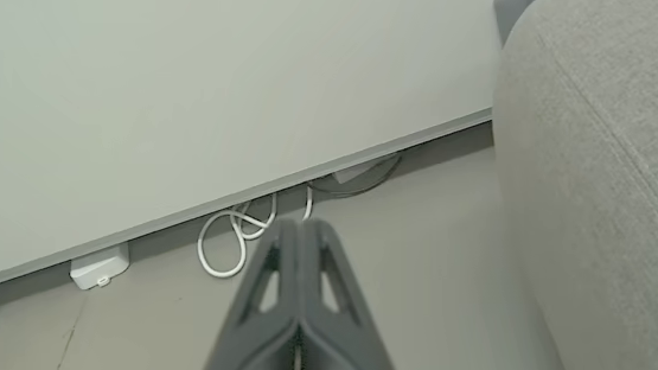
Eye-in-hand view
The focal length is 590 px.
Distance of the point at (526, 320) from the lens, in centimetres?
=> 63.0
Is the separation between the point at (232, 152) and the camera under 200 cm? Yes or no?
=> yes
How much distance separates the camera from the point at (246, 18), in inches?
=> 28.1
